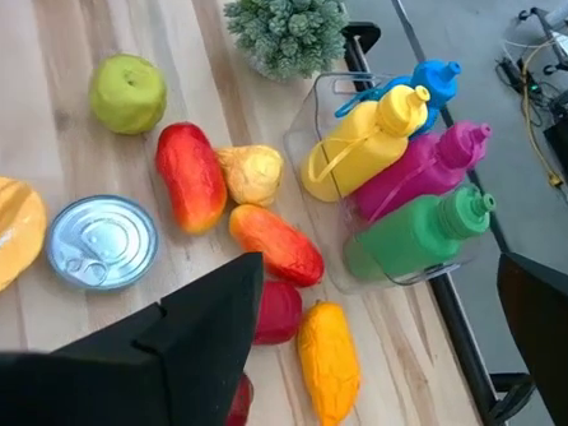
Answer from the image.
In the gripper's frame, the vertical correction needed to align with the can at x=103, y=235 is 10.0 centimetres down.
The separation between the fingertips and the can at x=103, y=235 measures 33.0 centimetres.
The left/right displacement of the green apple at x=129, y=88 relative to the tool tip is 21.1 centimetres to the left.
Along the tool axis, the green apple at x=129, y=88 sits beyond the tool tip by 30.3 centimetres.
